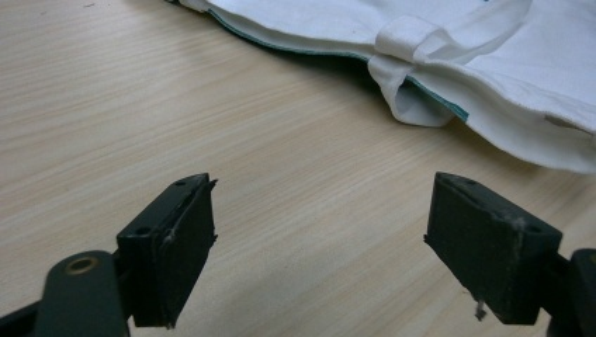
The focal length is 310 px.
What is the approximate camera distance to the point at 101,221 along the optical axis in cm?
14.0

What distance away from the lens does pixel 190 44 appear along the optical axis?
0.23m

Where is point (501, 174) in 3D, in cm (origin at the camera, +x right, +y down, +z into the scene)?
(11.8, 0.4, 17.6)

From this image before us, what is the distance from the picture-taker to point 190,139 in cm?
17.4

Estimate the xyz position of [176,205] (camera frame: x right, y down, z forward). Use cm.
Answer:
(-3.0, 0.9, 7.6)

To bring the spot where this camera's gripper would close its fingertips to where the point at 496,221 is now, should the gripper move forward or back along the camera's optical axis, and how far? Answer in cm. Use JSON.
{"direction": "back", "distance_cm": 4.5}

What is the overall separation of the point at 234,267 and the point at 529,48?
25.5 centimetres

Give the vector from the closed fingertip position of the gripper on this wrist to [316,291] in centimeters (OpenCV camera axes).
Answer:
(-0.2, 4.5, 1.6)

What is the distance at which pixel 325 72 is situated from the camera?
0.724 ft

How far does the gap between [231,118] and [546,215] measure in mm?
183

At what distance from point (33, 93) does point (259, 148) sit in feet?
0.47

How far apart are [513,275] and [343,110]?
148mm

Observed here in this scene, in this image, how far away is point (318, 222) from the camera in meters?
0.15

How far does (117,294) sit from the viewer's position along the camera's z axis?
0.05 m

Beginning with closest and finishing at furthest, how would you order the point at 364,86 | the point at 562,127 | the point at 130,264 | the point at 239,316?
the point at 130,264 < the point at 239,316 < the point at 562,127 < the point at 364,86

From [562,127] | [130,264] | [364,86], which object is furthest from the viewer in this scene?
[364,86]

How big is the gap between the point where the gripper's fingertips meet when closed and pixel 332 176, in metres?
0.05

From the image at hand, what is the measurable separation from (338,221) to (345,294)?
0.04 meters

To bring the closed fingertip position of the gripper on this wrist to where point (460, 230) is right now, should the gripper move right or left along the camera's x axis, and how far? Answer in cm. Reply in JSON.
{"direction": "right", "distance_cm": 3.4}

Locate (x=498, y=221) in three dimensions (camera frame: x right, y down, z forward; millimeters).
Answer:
(45, 12, 68)

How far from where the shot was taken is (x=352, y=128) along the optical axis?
18.9 centimetres

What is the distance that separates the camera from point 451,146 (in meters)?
0.19

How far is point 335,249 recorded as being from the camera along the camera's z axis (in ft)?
0.47

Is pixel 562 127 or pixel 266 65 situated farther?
pixel 266 65

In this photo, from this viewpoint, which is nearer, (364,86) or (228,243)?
(228,243)

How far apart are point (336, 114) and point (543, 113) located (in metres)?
0.11

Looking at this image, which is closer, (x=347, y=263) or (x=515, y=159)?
(x=347, y=263)
